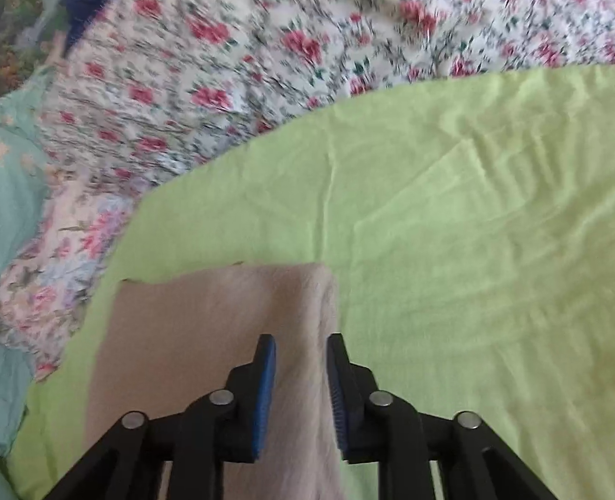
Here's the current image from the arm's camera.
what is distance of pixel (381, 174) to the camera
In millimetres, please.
Around 256 millimetres.

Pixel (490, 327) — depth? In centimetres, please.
Around 15.7 centimetres.

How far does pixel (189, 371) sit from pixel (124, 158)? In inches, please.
Around 18.5 inches.

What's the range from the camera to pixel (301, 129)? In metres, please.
Around 0.351 metres.

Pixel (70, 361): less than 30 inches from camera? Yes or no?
Yes.

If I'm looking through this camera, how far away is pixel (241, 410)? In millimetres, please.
Around 73 millimetres.

